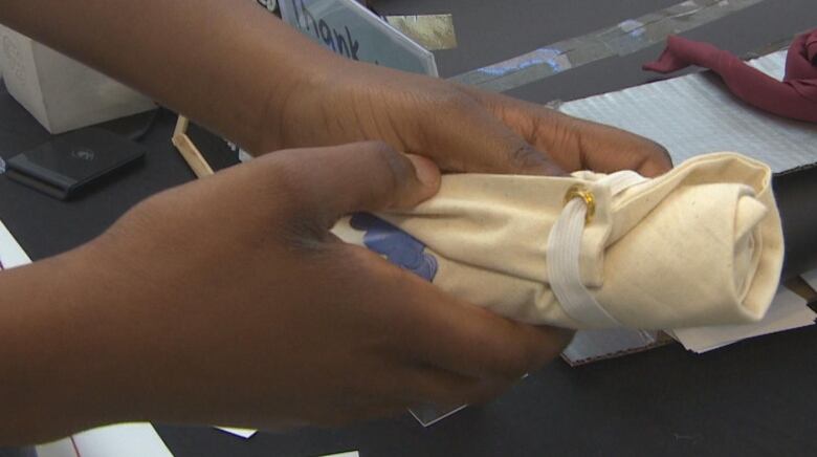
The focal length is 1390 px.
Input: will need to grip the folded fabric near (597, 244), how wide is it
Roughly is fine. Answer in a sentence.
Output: Side to side, the width of the folded fabric near (597, 244) is about 6 cm.
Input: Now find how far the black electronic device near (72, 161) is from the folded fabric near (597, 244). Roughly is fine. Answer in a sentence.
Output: The straight-line distance between the folded fabric near (597, 244) and the black electronic device near (72, 161) is 50 cm.
